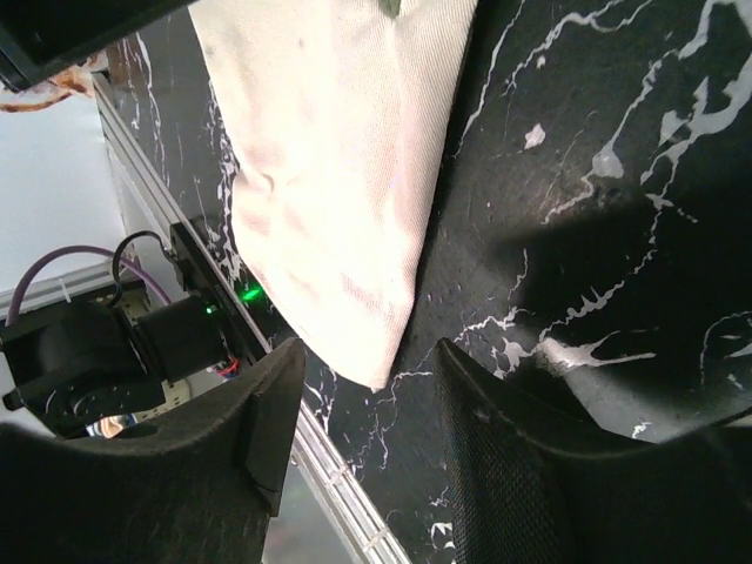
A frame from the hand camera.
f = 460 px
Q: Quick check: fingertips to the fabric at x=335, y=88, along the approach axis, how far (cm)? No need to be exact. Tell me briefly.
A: Close to 8 centimetres.
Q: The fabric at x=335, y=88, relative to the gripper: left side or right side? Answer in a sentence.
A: I'm going with left.
